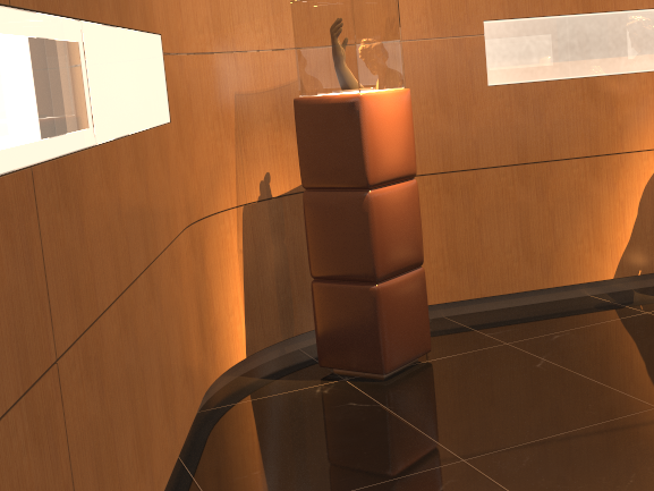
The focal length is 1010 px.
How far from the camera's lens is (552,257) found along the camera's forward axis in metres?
6.46

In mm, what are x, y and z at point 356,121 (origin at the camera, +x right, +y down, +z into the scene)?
(149, -622, 5046)

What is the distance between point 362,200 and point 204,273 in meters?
0.88

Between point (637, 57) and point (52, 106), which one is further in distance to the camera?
point (637, 57)

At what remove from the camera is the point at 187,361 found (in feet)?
15.3

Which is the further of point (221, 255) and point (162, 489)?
point (221, 255)

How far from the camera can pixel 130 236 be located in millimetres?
3713

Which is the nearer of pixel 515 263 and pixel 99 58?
pixel 99 58

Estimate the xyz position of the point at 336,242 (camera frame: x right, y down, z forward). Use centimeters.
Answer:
(5, -2, 527)

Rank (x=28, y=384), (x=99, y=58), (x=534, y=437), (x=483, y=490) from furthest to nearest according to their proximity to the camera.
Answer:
(x=534, y=437) > (x=483, y=490) > (x=99, y=58) > (x=28, y=384)

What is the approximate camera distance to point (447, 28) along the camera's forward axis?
6109 mm

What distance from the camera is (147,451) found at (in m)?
3.71

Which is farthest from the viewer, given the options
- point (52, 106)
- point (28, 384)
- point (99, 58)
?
point (99, 58)

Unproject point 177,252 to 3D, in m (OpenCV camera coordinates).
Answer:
(-0.67, 0.03, 4.63)

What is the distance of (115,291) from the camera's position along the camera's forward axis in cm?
341

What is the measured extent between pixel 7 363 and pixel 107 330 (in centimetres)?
91

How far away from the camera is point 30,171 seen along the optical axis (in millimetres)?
2624

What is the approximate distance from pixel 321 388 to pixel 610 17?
304 centimetres

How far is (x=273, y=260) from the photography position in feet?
19.0

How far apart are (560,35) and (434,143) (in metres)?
1.07

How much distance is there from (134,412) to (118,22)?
1.43 m

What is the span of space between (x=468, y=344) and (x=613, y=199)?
60.6 inches

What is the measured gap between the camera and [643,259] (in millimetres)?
6575
